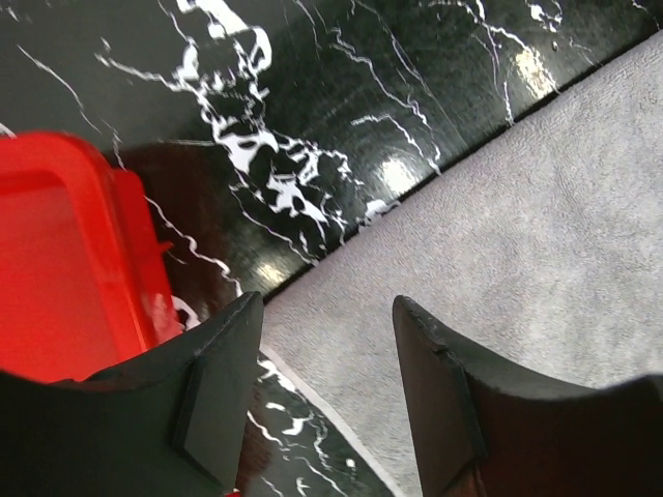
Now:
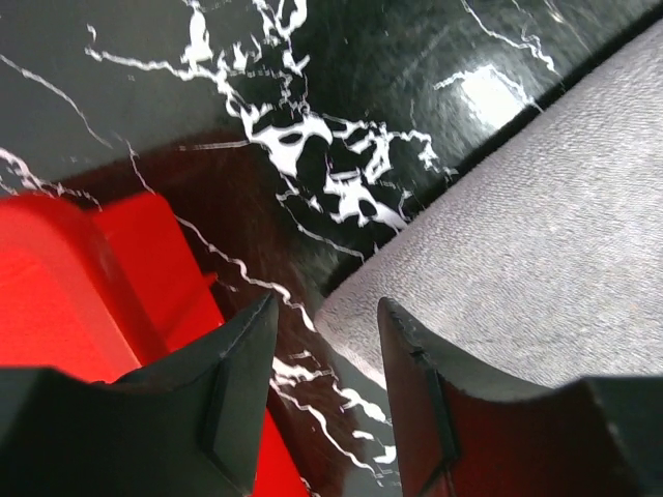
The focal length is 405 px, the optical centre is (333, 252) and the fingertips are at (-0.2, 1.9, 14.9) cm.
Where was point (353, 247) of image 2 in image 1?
[283, 233]
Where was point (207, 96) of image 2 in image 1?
[188, 105]
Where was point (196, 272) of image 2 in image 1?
[153, 240]
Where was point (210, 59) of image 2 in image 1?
[196, 79]
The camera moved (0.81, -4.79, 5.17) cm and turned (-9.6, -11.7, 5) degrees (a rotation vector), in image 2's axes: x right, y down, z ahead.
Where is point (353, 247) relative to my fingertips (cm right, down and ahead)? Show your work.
In image 1: (283, 233)
Lens distortion: small
Corrected for the turn = (283, 233) rotated by (9.6, 11.7, -5) degrees = (361, 165)
Disparity in y = 165 - 247 = -82 px
Pixels from centre = 165 - 252 = -87 px
Depth = (focal length * move down - pixels from centre * move ahead) / disparity = (405 * (-4.79) - (-87) * 5.17) / (-82) = (-1939.95 - (-449.79)) / (-82) = -1490.16 / (-82) = 18.2 cm
Right of the camera = (x - centre x) * depth / focal length = (353 - 333) * 18.2 / 405 = 0.9 cm
Down from the camera = (y - centre y) * depth / focal length = (247 - 252) * 18.2 / 405 = -0.2 cm
From the fingertips = (right, down, depth) - fingertips = (0.9, -0.2, 18.2) - (-0.2, 1.9, 14.9) = (1.1, -2.1, 3.3) cm
Between the fingers? no
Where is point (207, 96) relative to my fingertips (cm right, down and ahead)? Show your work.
In image 1: (188, 105)
Lens distortion: small
Corrected for the turn = (188, 105) rotated by (9.6, 11.7, -5) degrees = (254, 44)
Disparity in y = 44 - 96 = -52 px
Pixels from centre = 44 - 252 = -208 px
Depth = (focal length * move down - pixels from centre * move ahead) / disparity = (405 * (-4.79) - (-208) * 5.17) / (-52) = (-1939.95 - (-1075.36)) / (-52) = -864.59 / (-52) = 16.6 cm
Right of the camera = (x - centre x) * depth / focal length = (207 - 333) * 16.6 / 405 = -5.2 cm
Down from the camera = (y - centre y) * depth / focal length = (96 - 252) * 16.6 / 405 = -6.4 cm
From the fingertips = (right, down, depth) - fingertips = (-5.2, -6.4, 16.6) - (-0.2, 1.9, 14.9) = (-5.0, -8.3, 1.7) cm
Between the fingers? no
